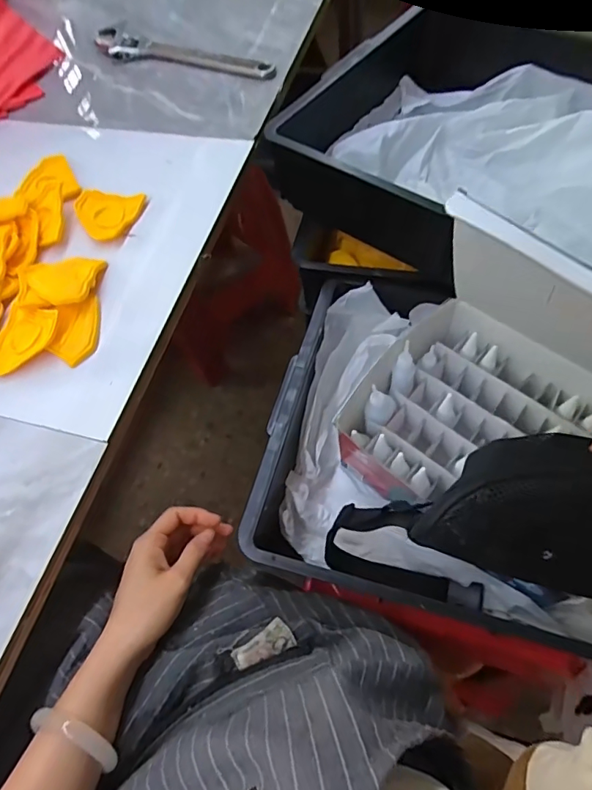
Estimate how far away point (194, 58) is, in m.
0.670
